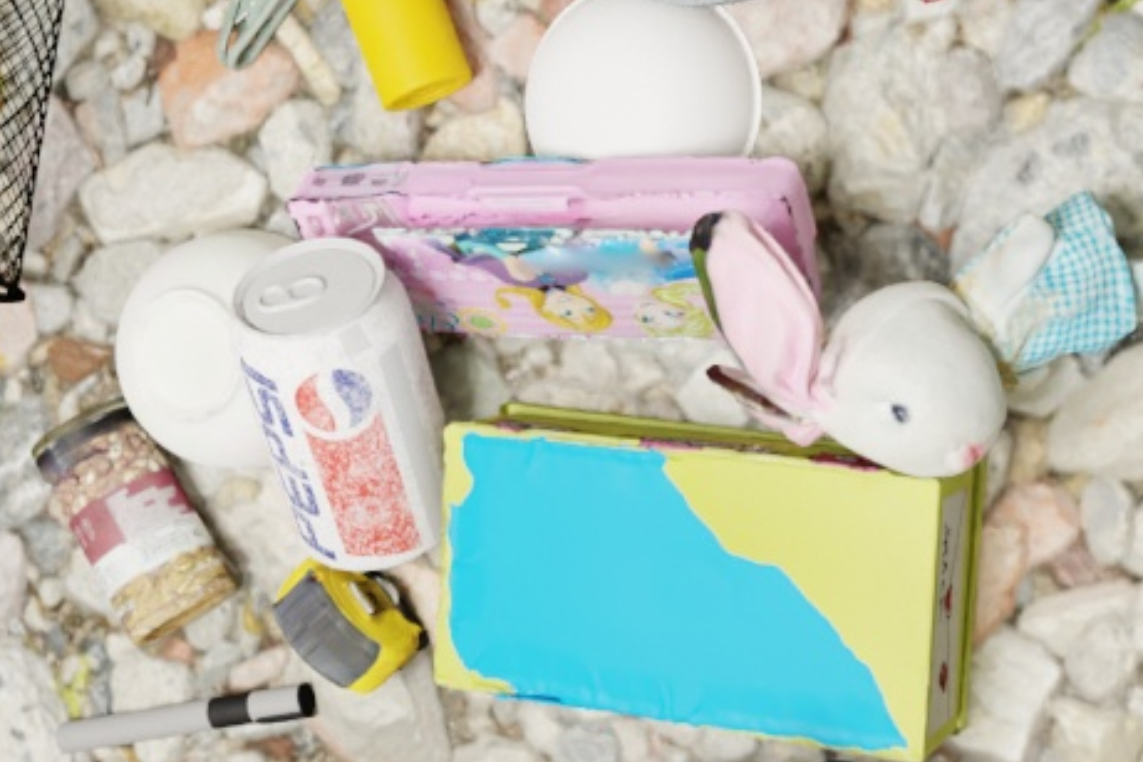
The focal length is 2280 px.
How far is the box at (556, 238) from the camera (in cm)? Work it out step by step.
Edge pixels: (295, 231), (816, 231)
True span ≈ 22.3 cm
Span in pixels = 816 - 295 = 521 px
Distance from the camera = focal length × true span / span in pixels = 2280 × 22.3 / 521 = 97.6 cm
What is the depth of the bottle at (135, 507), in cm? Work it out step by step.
Edge pixels: (75, 416), (187, 624)
True span ≈ 11.2 cm
Span in pixels = √((187 - 75)² + (624 - 416)²) = 236 px
Distance from the camera = focal length × true span / span in pixels = 2280 × 11.2 / 236 = 108.2 cm
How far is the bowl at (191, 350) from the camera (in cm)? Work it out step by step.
Edge pixels: (205, 234), (205, 467)
True span ≈ 10.8 cm
Span in pixels = 467 - 234 = 233 px
Distance from the camera = focal length × true span / span in pixels = 2280 × 10.8 / 233 = 105.7 cm
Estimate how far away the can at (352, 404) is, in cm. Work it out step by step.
Edge pixels: (295, 241), (402, 561)
True span ≈ 14.6 cm
Span in pixels = √((402 - 295)² + (561 - 241)²) = 337 px
Distance from the camera = focal length × true span / span in pixels = 2280 × 14.6 / 337 = 98.8 cm
